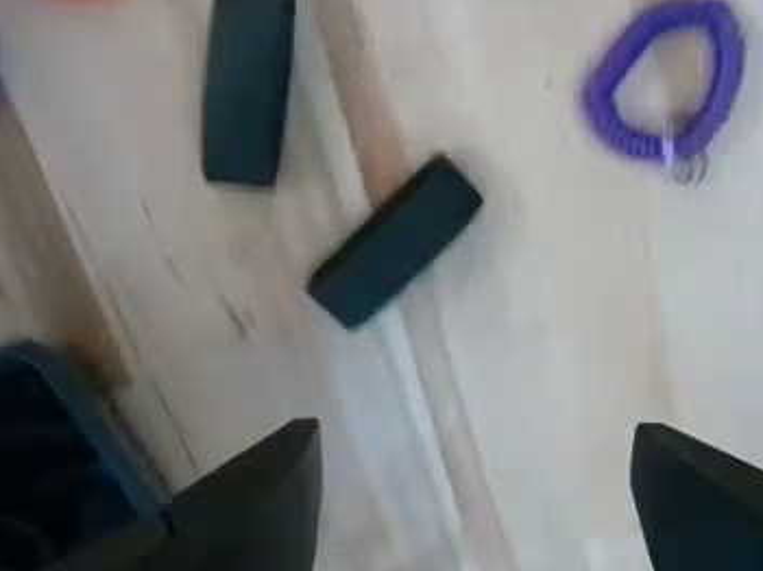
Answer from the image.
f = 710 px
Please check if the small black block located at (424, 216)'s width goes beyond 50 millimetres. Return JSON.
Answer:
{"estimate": false}
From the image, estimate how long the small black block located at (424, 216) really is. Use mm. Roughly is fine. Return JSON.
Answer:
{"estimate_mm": 57}
